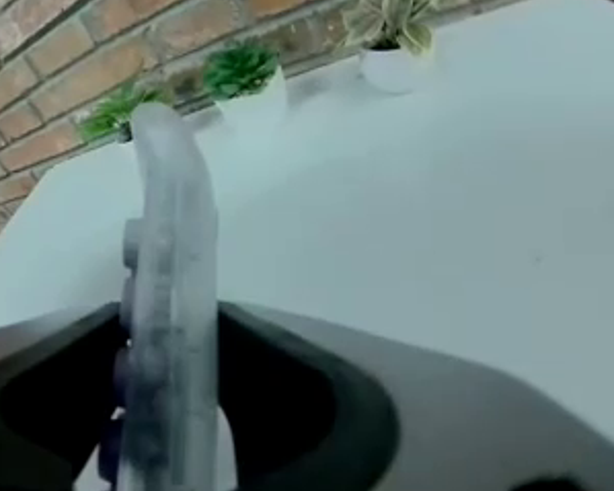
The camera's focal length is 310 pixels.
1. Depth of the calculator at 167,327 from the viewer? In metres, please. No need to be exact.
I'd say 0.09 m.
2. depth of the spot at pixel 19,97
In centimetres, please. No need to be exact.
The depth is 28 cm.
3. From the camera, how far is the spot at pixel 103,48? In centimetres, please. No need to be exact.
25 cm from the camera.
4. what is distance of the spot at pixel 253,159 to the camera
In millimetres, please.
258 mm, roughly.
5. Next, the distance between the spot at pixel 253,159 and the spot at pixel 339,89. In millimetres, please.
It comes to 112 mm.
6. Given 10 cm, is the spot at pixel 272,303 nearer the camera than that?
No
